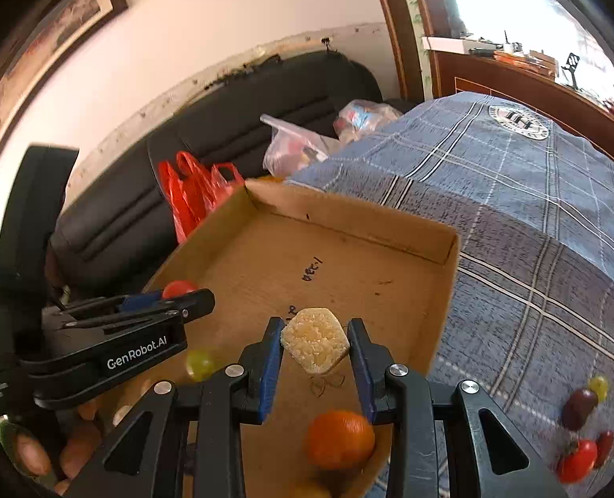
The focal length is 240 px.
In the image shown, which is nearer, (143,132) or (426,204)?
(426,204)

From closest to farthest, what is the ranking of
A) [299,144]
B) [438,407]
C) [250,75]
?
[438,407] < [299,144] < [250,75]

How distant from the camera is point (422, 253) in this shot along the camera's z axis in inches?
6.71

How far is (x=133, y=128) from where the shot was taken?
0.864 metres

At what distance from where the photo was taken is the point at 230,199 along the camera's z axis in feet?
0.766

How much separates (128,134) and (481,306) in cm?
138.8

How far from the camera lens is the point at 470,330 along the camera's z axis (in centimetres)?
13.1

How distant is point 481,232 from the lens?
0.167 m

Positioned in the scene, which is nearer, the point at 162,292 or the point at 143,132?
the point at 162,292

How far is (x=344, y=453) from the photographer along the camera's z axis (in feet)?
0.277

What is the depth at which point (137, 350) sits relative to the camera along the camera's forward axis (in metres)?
0.072

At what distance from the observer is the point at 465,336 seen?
0.130 m

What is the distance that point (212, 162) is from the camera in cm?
88.6

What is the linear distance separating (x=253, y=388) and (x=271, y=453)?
0.089 metres

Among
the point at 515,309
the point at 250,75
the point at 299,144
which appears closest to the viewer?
the point at 515,309

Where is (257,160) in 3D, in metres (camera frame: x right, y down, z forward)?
(-0.196, -0.350, 0.905)

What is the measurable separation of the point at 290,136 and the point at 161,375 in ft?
2.413

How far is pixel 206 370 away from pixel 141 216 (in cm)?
101.8

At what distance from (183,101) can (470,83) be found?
123.3 centimetres

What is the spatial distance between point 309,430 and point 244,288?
127 mm

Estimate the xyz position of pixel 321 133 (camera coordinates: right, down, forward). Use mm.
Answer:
(58, -477, 929)

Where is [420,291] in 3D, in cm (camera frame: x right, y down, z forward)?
(8.0, 3.0, 15.8)

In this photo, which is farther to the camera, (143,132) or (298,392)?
(143,132)
